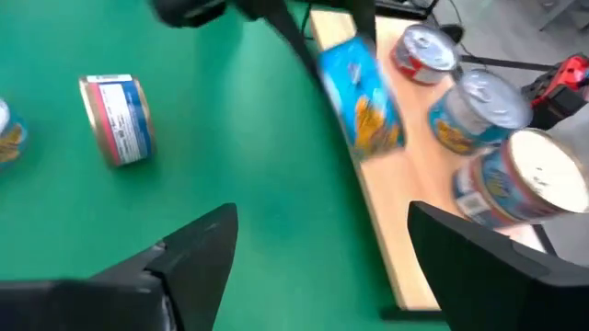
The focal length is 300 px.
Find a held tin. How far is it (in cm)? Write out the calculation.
Position in the image: (361, 96)
Opposite edges: (339, 44), (384, 151)
Apparent span = √((384 - 339)² + (151 - 44)²) = 116 px
Actual span ≈ 7.2 cm
Depth = focal length × actual span / apparent span = 300 × 7.2 / 116 = 18.6 cm
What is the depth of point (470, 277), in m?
0.07
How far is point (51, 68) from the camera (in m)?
0.33
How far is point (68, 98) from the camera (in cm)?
32.3
